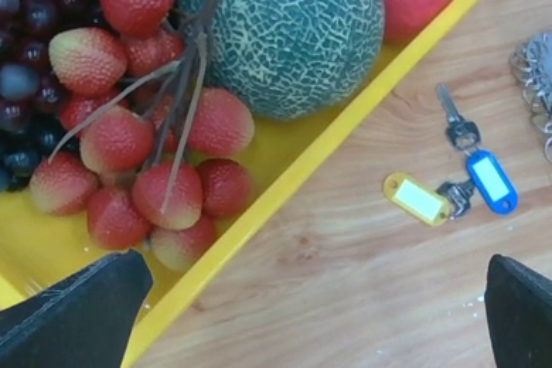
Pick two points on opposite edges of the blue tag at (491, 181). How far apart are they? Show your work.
Real size ≈ 4.7 cm
Edge pixels: (474, 153), (509, 211)
Apparent size = √((509 - 474)² + (211 - 153)²) = 68 px
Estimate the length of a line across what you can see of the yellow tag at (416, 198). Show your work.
Real size ≈ 5.0 cm
Edge pixels: (385, 179), (447, 218)
Apparent size = √((447 - 385)² + (218 - 179)²) = 73 px
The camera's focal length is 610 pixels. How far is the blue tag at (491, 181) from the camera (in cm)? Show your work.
Distance from the camera = focal length · real size / apparent size = 610 · 4.7 / 68 = 42.2 cm
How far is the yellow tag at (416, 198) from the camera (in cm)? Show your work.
Distance from the camera = focal length · real size / apparent size = 610 · 5.0 / 73 = 41.8 cm
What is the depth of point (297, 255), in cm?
39.2
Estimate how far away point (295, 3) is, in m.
0.31
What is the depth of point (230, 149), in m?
0.34
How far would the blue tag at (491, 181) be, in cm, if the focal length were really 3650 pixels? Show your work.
Distance from the camera = focal length · real size / apparent size = 3650 · 4.7 / 68 = 252.3 cm
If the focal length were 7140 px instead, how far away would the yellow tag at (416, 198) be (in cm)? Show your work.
Distance from the camera = focal length · real size / apparent size = 7140 · 5.0 / 73 = 489.0 cm
